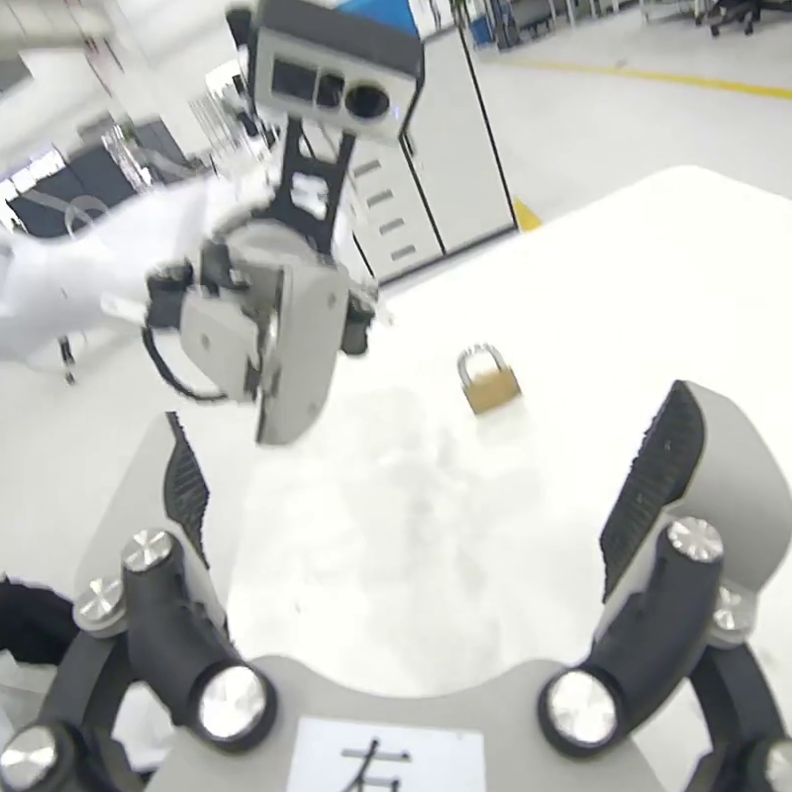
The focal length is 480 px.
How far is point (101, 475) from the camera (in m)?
2.145
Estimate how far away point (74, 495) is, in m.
2.117
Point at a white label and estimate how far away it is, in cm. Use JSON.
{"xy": [361, 783], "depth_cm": 5.1}
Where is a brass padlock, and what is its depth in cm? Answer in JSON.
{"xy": [493, 387], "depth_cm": 39.5}
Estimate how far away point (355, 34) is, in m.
0.174
